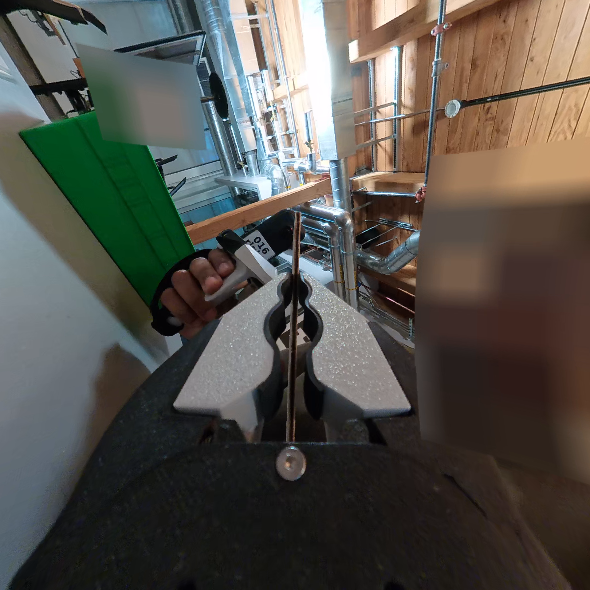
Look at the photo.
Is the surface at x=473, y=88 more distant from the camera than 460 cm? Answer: No.
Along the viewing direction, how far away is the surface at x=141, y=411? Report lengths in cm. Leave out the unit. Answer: 6
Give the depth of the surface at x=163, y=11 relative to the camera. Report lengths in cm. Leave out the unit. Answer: 468
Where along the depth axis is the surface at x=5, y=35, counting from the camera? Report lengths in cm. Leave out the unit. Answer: 351
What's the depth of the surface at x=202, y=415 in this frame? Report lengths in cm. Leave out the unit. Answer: 6
